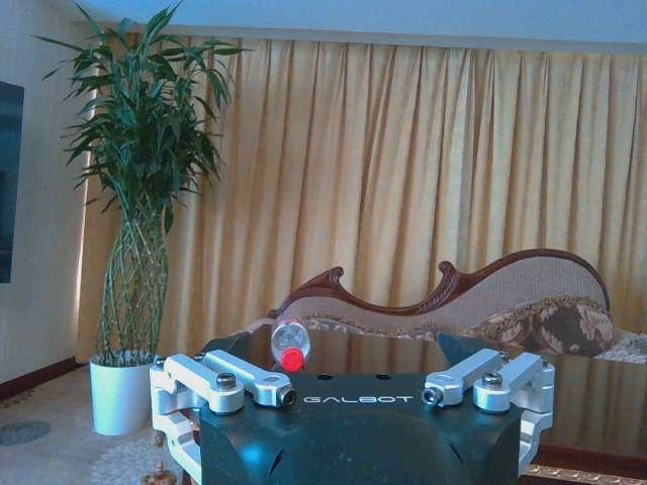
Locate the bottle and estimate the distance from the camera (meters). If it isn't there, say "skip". (291, 345), 0.60 metres
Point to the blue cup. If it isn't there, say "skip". skip
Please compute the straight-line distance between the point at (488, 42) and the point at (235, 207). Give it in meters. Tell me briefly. Somewhere around 1.91 metres.
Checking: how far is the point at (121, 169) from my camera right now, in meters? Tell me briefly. Depth: 1.91 metres.
